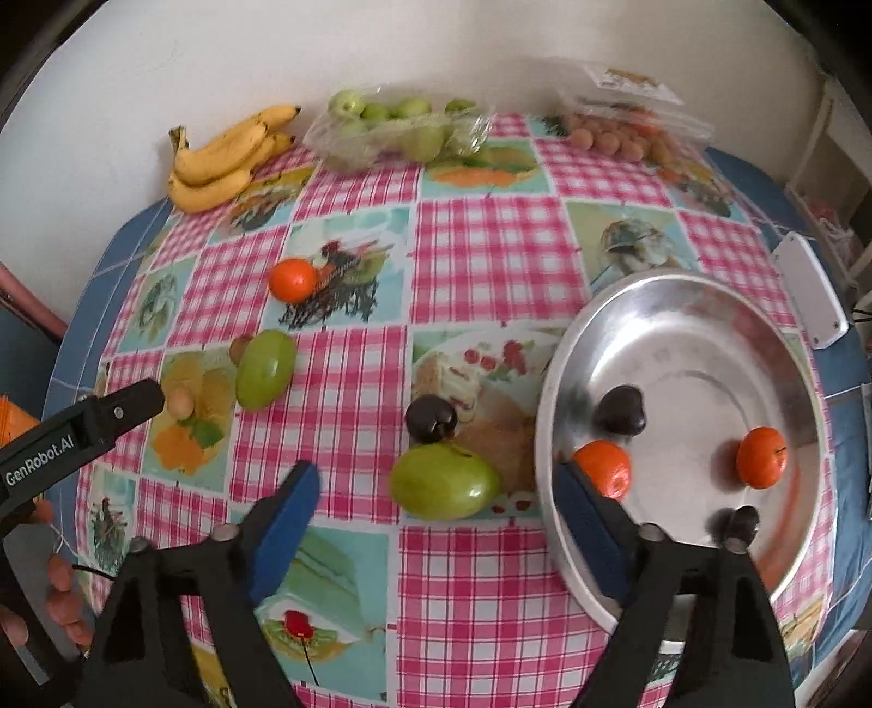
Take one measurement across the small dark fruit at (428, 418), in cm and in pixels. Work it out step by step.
Physical size ~ 2.6 cm
Edges: (407, 427), (454, 409)
Size in the image = sqrt((454 - 407)**2 + (427 - 409)**2) = 50 px
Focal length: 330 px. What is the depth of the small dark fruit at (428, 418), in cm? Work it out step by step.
Depth = focal length * physical size / size in the image = 330 * 2.6 / 50 = 17.2 cm
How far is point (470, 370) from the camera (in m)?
0.199
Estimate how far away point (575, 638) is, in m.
0.129
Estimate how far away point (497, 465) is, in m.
0.176
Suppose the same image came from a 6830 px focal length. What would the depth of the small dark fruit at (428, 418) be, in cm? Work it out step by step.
Depth = focal length * physical size / size in the image = 6830 * 2.6 / 50 = 355.2 cm
